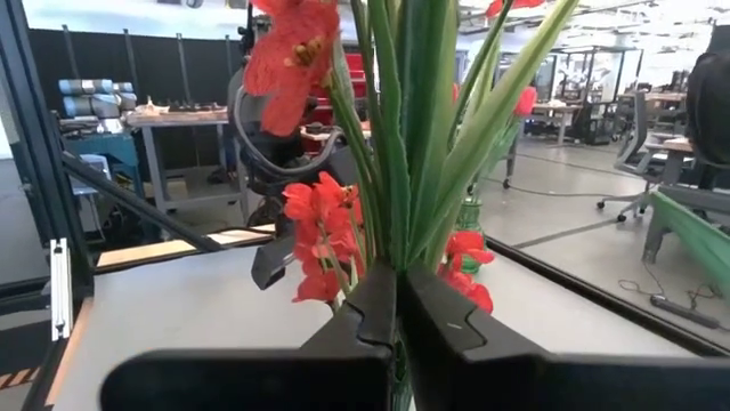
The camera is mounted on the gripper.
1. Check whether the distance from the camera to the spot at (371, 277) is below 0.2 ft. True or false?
false
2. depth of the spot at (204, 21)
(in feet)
13.0 ft
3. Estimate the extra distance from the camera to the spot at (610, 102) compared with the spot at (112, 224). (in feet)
7.7 ft
